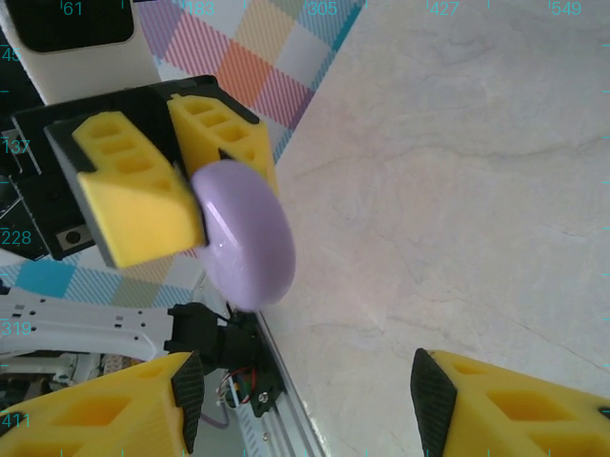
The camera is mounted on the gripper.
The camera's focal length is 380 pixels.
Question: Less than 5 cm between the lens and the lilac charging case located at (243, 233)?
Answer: No

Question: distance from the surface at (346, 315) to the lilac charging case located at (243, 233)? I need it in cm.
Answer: 37.5 cm

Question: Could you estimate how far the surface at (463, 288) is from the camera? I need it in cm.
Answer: 34.5 cm

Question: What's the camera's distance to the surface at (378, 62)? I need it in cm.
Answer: 56.1 cm

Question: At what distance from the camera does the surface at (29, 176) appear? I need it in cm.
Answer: 15.3 cm

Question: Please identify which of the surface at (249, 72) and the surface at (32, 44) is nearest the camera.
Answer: The surface at (32, 44)

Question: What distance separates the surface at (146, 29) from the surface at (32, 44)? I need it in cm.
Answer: 54.8 cm

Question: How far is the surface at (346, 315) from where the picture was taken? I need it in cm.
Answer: 45.5 cm

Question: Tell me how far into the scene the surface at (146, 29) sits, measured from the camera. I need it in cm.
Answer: 59.4 cm

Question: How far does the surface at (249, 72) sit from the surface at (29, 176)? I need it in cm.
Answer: 59.9 cm

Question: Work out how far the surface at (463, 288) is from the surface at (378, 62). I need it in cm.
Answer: 37.6 cm

